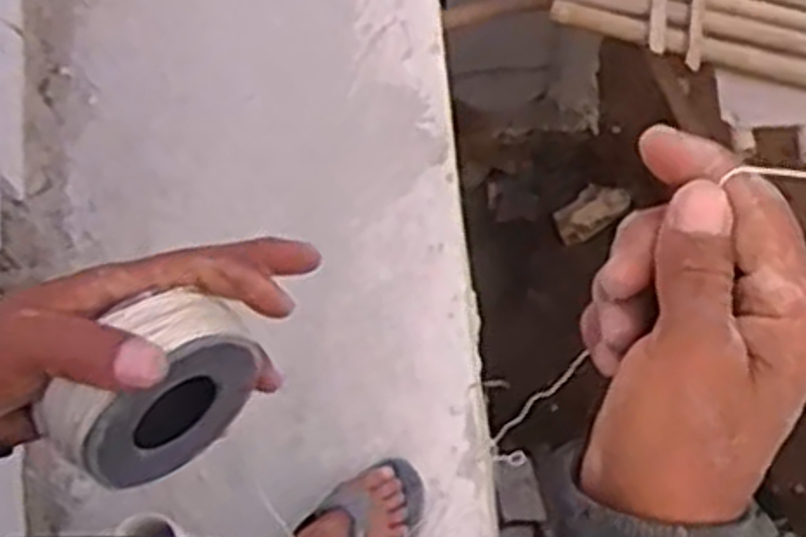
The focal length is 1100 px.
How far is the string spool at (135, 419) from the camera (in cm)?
47.2
